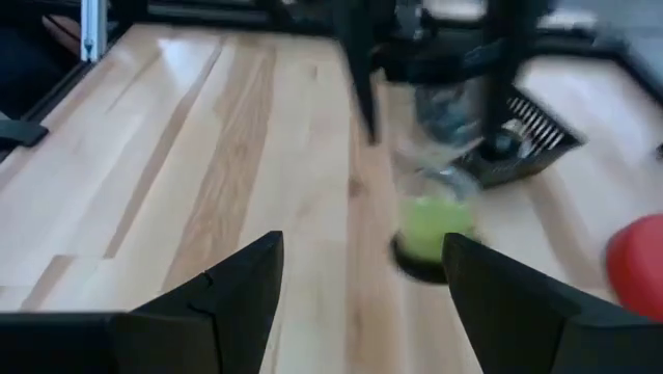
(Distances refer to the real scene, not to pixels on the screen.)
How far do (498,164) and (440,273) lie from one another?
0.189m

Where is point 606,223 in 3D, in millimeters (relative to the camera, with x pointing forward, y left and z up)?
(308, -252, -34)

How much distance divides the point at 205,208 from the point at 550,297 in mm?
272

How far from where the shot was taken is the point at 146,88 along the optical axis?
0.396 metres

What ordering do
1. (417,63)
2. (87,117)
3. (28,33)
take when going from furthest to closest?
(28,33) → (87,117) → (417,63)

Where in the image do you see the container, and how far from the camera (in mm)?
(436, 212), 131 mm

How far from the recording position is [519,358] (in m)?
0.070

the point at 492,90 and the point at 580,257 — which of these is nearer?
the point at 492,90

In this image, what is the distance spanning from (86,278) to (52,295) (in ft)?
0.070

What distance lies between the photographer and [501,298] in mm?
75

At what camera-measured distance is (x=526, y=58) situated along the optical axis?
12.3 cm

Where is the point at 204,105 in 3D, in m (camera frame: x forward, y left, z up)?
(0.382, 0.143, 0.092)

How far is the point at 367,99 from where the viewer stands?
13.2cm

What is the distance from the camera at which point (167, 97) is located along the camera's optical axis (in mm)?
387

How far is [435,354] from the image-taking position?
22.6cm

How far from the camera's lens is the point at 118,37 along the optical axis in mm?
464

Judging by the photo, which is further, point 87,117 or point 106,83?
point 106,83

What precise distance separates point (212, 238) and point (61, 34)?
1.409 feet
